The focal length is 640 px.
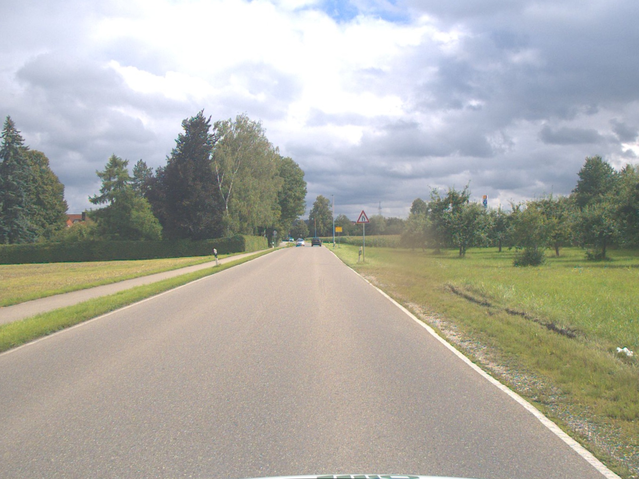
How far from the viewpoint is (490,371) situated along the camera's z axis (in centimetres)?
764

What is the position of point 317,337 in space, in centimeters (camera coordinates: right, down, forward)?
(-3, 144, 996)

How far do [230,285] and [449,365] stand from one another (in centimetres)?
1358

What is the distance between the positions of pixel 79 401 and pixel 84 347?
352 centimetres

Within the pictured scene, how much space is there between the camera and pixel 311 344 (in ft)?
30.7

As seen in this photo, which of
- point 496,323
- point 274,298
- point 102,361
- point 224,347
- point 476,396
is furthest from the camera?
point 274,298

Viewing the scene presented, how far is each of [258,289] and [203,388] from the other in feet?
40.2

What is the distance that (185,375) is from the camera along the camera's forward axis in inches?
288

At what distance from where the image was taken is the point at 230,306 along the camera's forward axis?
14.5 m

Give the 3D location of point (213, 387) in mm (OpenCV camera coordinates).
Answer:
(-1057, 1414, 6481)

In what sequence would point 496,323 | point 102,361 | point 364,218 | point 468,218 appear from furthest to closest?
point 468,218 → point 364,218 → point 496,323 → point 102,361

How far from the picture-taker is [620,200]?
4230 centimetres

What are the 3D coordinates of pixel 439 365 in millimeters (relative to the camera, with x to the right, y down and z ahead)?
(1468, 1476, 7897)

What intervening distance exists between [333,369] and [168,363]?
207 centimetres

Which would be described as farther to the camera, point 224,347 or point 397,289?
point 397,289

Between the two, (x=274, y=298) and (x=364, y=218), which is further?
(x=364, y=218)

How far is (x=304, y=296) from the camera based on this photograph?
16634mm

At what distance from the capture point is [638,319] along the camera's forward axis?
1024cm

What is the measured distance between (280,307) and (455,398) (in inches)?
316

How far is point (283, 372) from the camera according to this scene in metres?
7.31

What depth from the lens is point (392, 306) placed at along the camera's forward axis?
46.8ft

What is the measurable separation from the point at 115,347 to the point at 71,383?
2333 millimetres

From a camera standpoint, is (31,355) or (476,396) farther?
(31,355)
